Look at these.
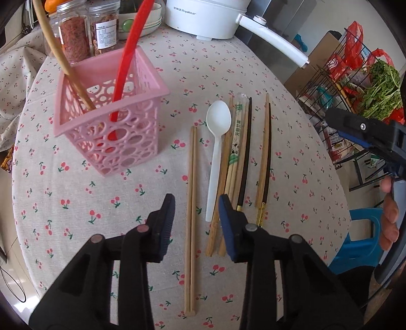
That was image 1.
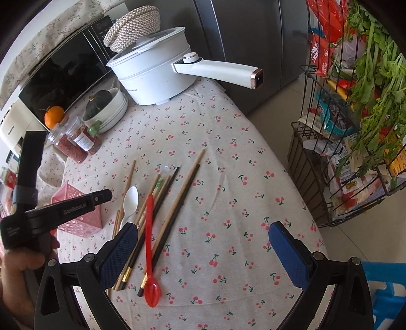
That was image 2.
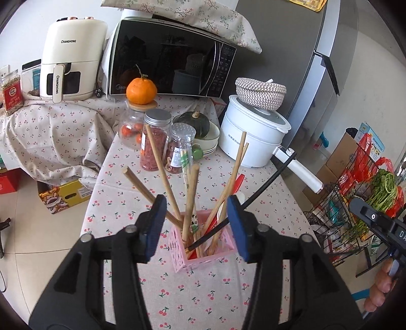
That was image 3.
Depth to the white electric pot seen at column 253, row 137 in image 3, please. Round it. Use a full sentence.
In camera coordinates, the white electric pot seen at column 253, row 137 in image 3 has a depth of 43 cm.
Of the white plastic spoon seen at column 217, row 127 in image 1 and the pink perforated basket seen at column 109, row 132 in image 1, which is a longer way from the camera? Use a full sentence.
Between the pink perforated basket seen at column 109, row 132 in image 1 and the white plastic spoon seen at column 217, row 127 in image 1, the one that lies farther from the camera is the white plastic spoon.
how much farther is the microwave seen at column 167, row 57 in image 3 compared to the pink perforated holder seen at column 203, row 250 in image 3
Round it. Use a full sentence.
The microwave seen at column 167, row 57 in image 3 is more remote from the camera than the pink perforated holder seen at column 203, row 250 in image 3 by 20 cm.
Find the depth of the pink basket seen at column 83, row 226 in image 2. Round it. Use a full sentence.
The distance from the camera to the pink basket seen at column 83, row 226 in image 2 is 22 cm.
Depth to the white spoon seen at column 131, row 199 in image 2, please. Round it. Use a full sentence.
The z-distance from the camera to the white spoon seen at column 131, row 199 in image 2 is 26 cm.
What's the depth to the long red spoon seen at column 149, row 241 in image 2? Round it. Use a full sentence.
The long red spoon seen at column 149, row 241 in image 2 is at a depth of 21 cm.
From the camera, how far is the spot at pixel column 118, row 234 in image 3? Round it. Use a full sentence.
Relative to the camera, the spot at pixel column 118, row 234 in image 3 sits at a depth of 7 cm.
